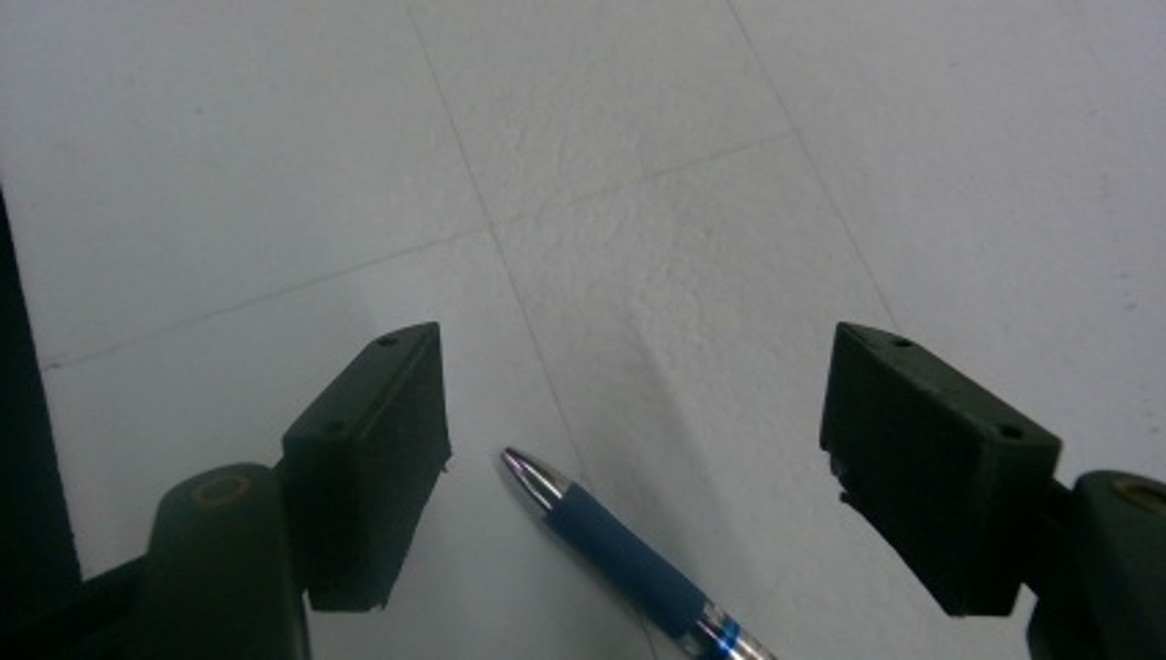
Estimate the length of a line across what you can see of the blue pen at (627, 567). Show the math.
Real span ≈ 1.1 cm
Edges: (614, 582), (647, 545)
Apparent span = sqrt((647 - 614)^2 + (582 - 545)^2) = 50 px
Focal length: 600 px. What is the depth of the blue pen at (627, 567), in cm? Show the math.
Depth = focal length * real span / apparent span = 600 * 1.1 / 50 = 13.2 cm
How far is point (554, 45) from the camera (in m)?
0.170
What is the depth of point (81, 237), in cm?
14.3
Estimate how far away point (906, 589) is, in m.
0.145
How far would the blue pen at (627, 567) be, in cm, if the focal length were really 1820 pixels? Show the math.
Depth = focal length * real span / apparent span = 1820 * 1.1 / 50 = 40.0 cm
